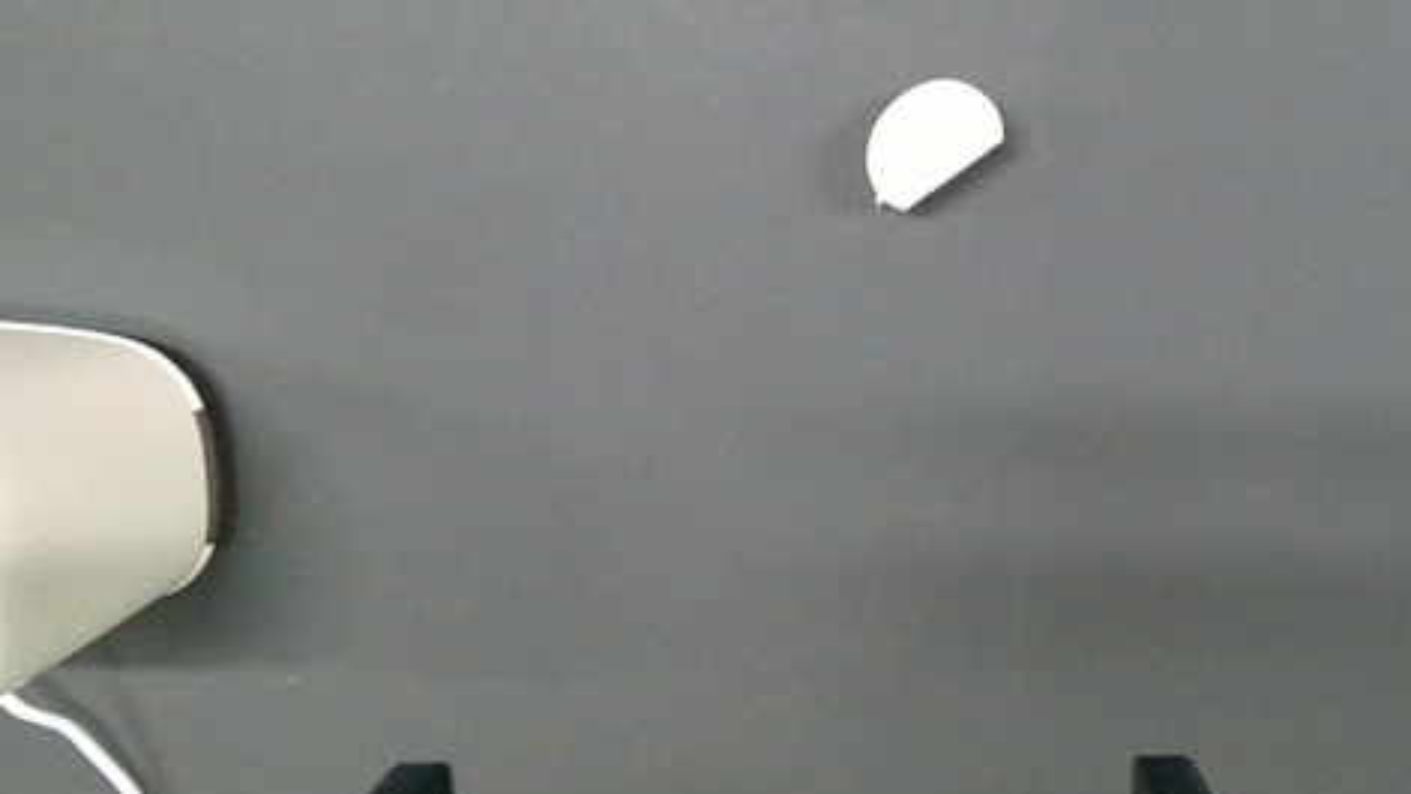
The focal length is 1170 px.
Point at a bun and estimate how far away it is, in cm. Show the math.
Position in the image: (930, 142)
Opposite edges: (869, 181), (984, 95)
Apparent size = sqrt((984 - 869)^2 + (181 - 95)^2) = 144 px
True size ≈ 6.4 cm
Distance = focal length * true size / apparent size = 1170 * 6.4 / 144 = 52.0 cm
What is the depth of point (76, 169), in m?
0.55
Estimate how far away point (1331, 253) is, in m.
0.54
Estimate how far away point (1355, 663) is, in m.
0.59
